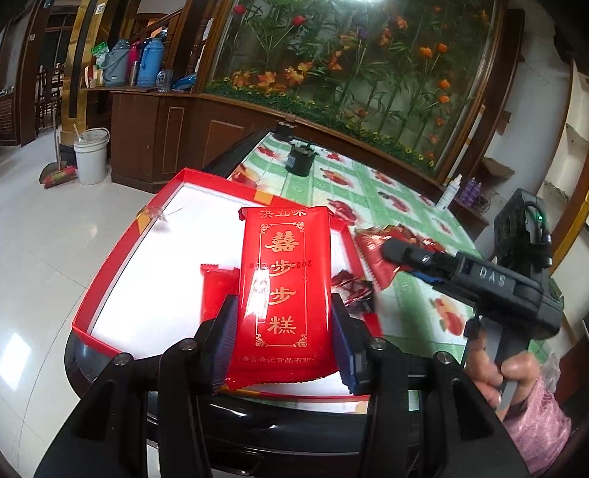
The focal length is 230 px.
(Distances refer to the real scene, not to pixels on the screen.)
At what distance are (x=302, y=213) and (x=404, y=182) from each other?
1599 millimetres

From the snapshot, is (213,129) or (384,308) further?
(213,129)

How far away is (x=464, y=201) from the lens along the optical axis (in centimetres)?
142.5

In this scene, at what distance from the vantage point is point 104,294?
137mm

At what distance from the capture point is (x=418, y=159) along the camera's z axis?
4.729 ft

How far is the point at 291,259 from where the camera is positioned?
0.118m

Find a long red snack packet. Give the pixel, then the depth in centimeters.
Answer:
[286,290], 11.1 centimeters

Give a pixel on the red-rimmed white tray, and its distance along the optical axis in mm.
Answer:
(116, 263), 156 mm

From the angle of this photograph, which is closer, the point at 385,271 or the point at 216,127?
the point at 385,271

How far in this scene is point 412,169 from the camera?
143.1cm

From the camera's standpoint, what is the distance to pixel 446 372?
2.23 inches

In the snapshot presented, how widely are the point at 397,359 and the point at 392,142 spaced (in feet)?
5.431

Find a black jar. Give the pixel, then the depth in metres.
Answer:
(301, 160), 0.492 metres

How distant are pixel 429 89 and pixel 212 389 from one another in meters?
1.809

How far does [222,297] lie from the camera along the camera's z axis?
0.184 meters

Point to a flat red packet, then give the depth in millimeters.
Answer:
[218,290], 188 millimeters

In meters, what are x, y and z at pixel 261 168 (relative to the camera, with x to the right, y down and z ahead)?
(-0.070, -0.149, 0.477)

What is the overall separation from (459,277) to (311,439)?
157 mm

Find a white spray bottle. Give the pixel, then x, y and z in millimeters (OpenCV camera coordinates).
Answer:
[449, 194], at (612, -176, 762)

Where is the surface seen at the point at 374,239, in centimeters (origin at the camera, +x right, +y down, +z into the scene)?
(6.8, 0.0, 19.1)

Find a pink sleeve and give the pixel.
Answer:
(536, 418)

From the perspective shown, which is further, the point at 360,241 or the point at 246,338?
the point at 360,241

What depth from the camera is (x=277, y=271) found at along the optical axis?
11.5cm
